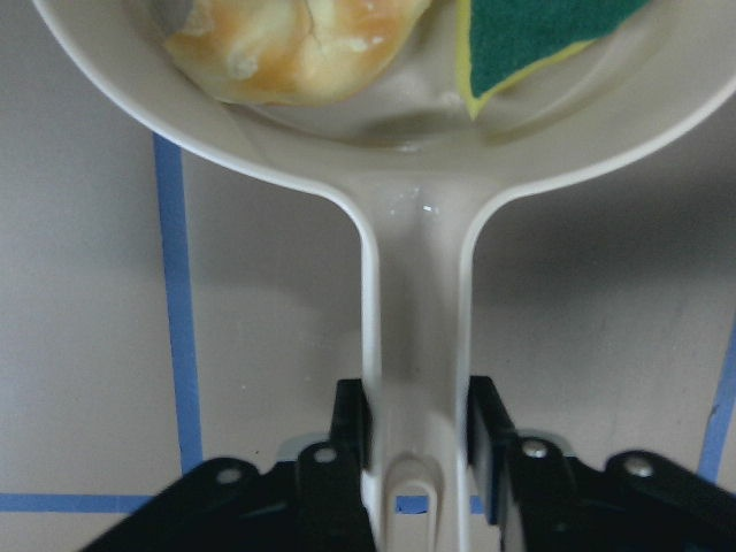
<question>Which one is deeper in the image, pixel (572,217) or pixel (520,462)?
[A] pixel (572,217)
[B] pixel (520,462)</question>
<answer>A</answer>
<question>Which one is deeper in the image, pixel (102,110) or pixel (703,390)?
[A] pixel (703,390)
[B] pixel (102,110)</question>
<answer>A</answer>
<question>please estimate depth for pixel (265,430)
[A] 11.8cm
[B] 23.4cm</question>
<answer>B</answer>
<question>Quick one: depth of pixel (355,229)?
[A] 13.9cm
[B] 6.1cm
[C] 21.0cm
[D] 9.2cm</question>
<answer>C</answer>
